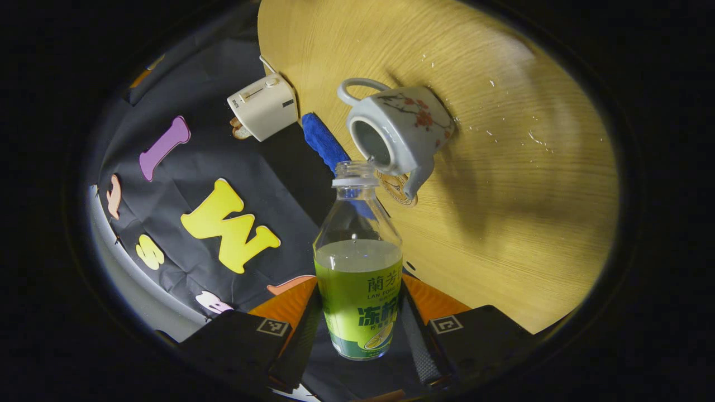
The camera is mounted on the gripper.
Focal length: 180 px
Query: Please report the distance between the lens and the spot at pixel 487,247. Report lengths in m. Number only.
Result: 0.168
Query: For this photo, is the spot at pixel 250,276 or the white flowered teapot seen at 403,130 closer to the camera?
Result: white flowered teapot seen at 403,130
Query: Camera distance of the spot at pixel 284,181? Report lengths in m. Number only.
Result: 0.535
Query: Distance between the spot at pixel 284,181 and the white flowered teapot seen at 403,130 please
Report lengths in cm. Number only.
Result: 52.1
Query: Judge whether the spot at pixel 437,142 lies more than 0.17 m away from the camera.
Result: no
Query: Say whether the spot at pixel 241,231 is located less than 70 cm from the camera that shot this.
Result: yes
